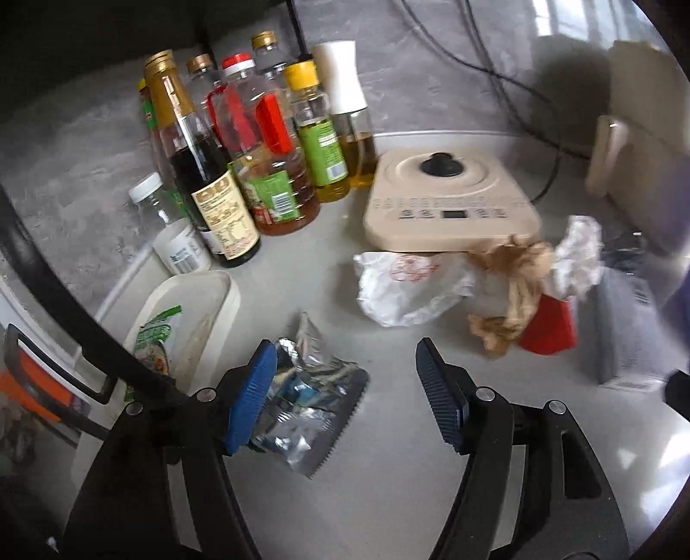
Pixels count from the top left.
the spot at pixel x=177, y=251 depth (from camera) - 24.8cm
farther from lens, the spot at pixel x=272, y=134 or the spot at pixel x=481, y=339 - The spot at pixel x=272, y=134
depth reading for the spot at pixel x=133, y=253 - 24.1cm
